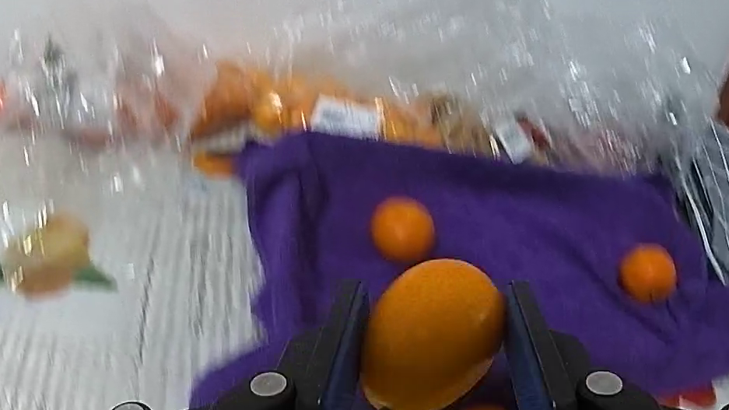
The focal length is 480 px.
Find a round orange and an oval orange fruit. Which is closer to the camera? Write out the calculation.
Round orange: pixel (404, 236), depth ≈ 29.2 cm
Oval orange fruit: pixel (435, 328), depth ≈ 10.3 cm
Comparison: 10.3 < 29.2
Closer: oval orange fruit
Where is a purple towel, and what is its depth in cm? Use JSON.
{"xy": [560, 233], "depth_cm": 38.0}
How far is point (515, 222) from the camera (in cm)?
38.2
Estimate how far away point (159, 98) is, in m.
0.298
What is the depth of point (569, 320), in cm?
29.9
